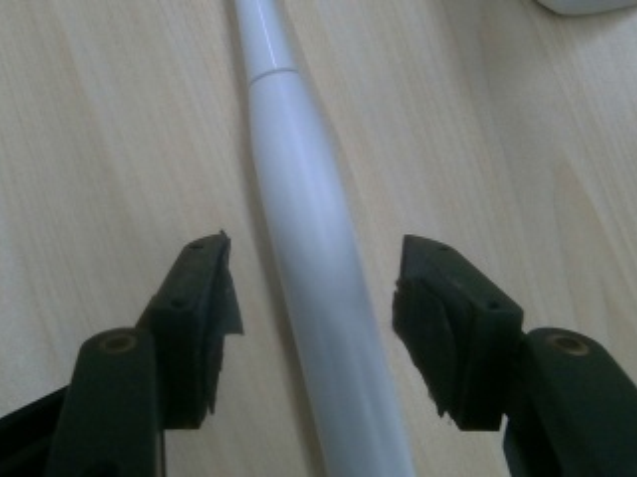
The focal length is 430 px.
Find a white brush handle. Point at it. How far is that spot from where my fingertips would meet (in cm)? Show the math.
Where the fingertips would meet: pixel (308, 263), depth ≈ 11.2 cm
White brush handle: pixel (311, 229), depth ≈ 12.4 cm
Forward = object depth − fingertip depth = 12.4 − 11.2 = 1.2 cm
Right of the fingertips ≈ 0.2 cm
Down from the fingertips ≈ -0.9 cm
Distance = √(forward² + right² + down²) = √(1.2² + 0.2² + (-0.9)²) = 1.5 cm
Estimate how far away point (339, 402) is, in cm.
12.3
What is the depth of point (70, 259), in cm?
13.8
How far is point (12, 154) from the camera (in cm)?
13.6
